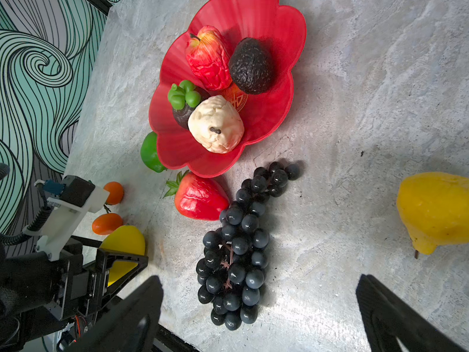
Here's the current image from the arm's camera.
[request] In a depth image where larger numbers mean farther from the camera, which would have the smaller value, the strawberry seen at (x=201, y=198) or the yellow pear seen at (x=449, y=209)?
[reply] the yellow pear
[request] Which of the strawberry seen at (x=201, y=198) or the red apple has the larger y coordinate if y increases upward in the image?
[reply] the red apple
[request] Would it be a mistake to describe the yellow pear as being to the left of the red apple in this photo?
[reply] yes
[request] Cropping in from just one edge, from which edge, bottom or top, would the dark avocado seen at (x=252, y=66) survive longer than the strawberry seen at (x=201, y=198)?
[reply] bottom
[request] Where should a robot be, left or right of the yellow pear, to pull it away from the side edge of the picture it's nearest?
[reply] left
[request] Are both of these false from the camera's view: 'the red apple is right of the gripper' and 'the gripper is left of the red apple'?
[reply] yes
